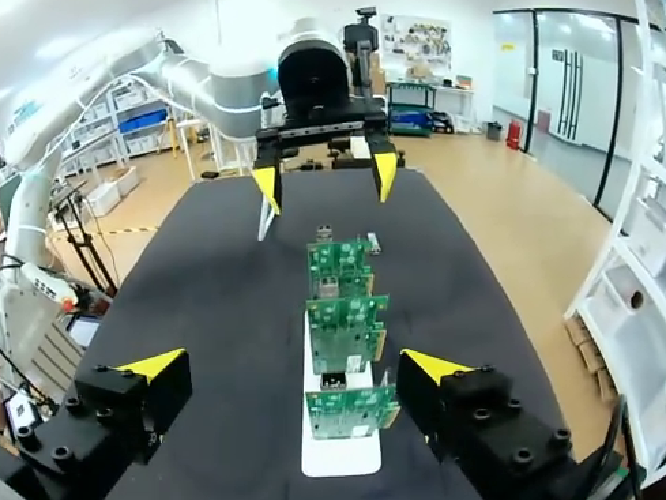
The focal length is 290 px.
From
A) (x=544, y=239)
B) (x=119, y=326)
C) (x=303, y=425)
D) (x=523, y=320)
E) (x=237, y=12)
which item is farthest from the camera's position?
(x=237, y=12)

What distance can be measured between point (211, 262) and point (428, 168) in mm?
2664

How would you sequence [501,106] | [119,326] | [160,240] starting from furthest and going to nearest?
[501,106]
[160,240]
[119,326]

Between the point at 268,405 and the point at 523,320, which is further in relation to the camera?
the point at 523,320

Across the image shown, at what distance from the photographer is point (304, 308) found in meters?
0.40

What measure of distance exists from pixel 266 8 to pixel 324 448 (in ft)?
14.57

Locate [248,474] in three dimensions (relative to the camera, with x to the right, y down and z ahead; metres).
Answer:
(-0.079, 0.227, 0.216)

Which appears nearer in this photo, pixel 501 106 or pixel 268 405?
pixel 268 405

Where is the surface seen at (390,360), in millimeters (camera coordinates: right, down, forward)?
(72, 134, 330)

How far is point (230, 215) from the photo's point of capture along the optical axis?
0.62m

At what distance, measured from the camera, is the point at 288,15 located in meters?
2.93

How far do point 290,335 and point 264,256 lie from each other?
0.18 meters

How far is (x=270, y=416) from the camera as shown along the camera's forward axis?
27.4 cm

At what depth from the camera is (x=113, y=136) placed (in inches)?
107.60

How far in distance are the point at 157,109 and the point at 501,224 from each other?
4.54 metres

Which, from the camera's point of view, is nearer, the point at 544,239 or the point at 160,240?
the point at 160,240

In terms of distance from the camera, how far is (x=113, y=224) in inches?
81.92

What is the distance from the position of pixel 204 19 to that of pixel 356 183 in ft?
13.54

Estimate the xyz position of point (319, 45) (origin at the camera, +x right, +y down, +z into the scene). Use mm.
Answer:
(-8, -192, 221)

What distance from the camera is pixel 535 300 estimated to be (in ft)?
4.31

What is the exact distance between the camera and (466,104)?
392.6cm

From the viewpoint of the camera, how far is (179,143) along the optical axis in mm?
3441

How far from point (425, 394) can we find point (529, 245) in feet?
6.95
